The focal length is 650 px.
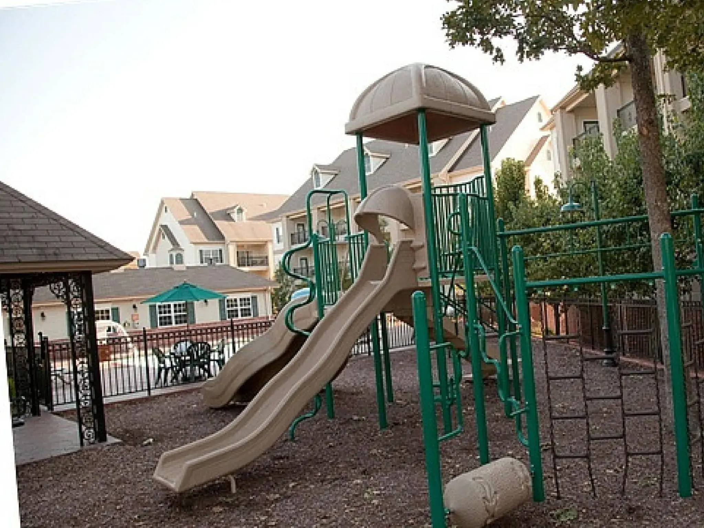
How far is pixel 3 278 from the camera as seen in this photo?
5723mm

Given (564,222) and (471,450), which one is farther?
(564,222)

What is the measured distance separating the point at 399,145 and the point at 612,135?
24.2ft

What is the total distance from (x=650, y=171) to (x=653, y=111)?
0.35m

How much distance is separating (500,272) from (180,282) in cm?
1500

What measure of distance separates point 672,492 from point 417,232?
6.94 feet

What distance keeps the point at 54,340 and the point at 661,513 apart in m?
15.2

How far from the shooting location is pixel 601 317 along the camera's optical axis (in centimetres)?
762

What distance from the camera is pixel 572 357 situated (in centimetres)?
742

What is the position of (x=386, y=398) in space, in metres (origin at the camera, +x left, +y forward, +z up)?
(-0.30, 5.75, -1.19)

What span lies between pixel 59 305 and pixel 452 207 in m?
14.1

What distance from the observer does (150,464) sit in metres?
4.32

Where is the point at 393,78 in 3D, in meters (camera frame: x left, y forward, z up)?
(-0.27, 4.23, 1.21)

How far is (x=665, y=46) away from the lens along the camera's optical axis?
13.2ft

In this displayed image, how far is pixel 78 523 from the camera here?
334 cm

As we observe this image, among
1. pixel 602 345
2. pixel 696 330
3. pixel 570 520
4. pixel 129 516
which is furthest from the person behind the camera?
pixel 602 345

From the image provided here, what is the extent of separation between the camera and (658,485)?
2951 millimetres

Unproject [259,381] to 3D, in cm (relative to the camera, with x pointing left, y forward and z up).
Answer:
(82, 578, -105)

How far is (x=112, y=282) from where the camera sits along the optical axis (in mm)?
17859

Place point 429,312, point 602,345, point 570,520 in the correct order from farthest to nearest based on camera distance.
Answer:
point 602,345 > point 429,312 > point 570,520

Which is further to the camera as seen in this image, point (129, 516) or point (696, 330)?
point (696, 330)

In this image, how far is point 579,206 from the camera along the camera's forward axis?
796 cm

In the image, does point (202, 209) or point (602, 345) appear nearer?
point (602, 345)
